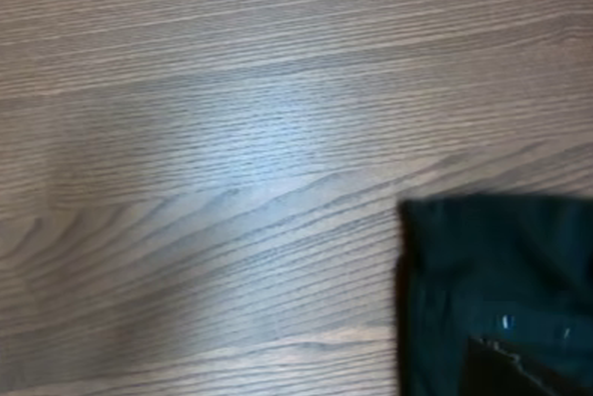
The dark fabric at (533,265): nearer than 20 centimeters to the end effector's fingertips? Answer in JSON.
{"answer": false}
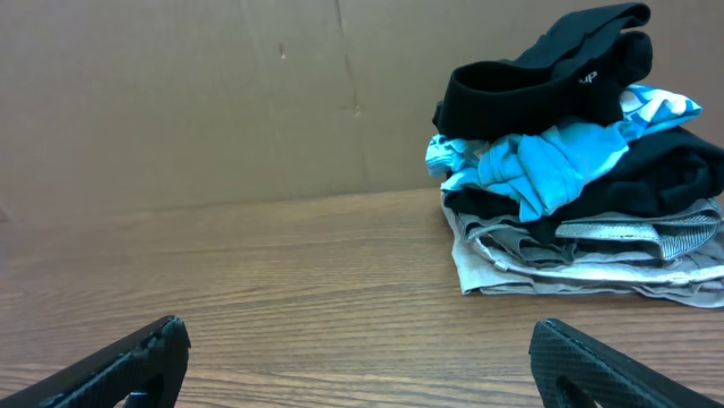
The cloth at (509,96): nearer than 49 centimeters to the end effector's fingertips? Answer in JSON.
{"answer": true}
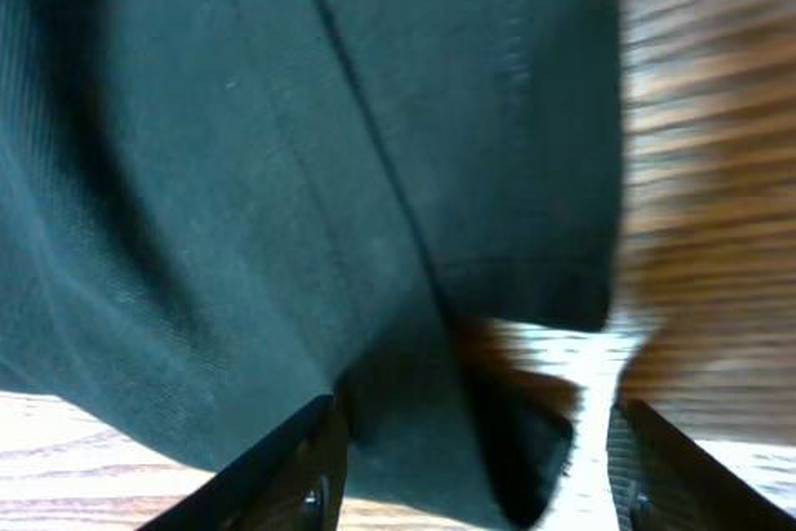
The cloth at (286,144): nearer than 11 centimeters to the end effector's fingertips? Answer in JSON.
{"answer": true}
